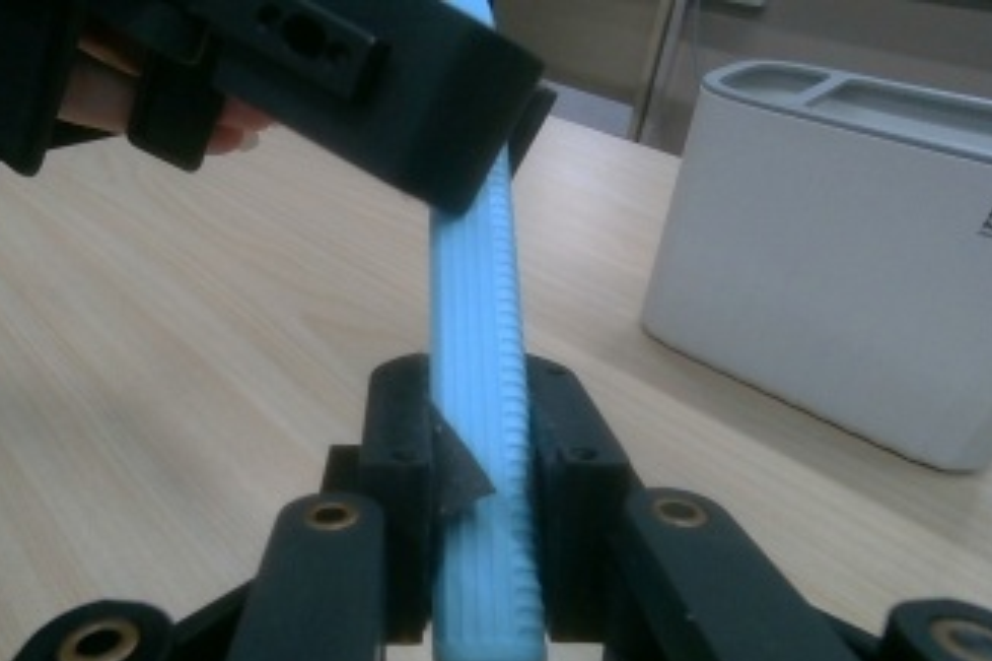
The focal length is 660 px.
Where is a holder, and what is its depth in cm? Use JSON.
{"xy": [862, 257], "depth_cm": 22.9}
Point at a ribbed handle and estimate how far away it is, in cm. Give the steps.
Pixel: (488, 458)
Edges: (439, 414), (527, 409)
Apparent size = √((527 − 439)² + (414 − 409)²) = 88 px
Real size ≈ 1.1 cm
Depth = focal length × real size / apparent size = 660 × 1.1 / 88 = 8.3 cm
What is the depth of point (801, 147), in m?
0.226
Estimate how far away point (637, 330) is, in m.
0.313
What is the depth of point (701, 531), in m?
0.064
